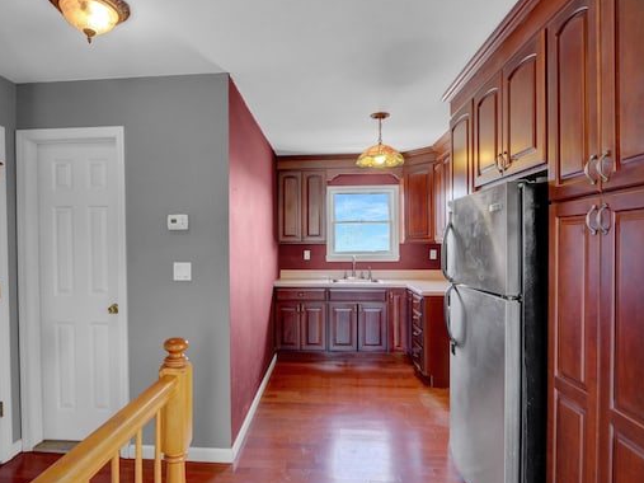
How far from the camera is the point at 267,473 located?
2.17 m

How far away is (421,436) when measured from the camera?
264 cm

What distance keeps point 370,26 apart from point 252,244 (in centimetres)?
180

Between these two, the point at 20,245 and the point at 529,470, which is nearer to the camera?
the point at 529,470

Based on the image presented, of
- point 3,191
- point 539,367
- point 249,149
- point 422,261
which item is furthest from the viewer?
point 422,261

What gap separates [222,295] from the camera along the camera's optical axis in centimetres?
224

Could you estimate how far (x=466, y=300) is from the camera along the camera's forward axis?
6.52 feet

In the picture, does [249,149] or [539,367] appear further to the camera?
[249,149]

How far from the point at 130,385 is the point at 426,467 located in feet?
6.35

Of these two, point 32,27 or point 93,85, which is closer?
point 32,27

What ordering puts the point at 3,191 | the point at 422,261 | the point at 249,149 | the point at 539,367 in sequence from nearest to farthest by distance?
1. the point at 539,367
2. the point at 3,191
3. the point at 249,149
4. the point at 422,261

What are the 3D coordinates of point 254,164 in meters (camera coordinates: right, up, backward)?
(-0.60, 0.68, -3.17)

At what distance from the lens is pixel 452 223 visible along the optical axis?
221 cm

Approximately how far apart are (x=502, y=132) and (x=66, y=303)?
2.81m

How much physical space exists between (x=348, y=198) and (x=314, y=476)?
10.7 feet

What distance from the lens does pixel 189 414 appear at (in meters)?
1.26

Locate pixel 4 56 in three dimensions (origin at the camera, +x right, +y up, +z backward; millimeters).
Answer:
(-1792, 1041, -1945)

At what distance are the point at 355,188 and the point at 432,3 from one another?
3.10 metres

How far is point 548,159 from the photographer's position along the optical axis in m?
1.51

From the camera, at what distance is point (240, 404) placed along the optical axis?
252 centimetres

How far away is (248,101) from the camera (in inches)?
107

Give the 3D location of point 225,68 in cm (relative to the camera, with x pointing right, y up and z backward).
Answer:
(-59, 105, -218)

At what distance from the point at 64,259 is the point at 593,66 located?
115 inches
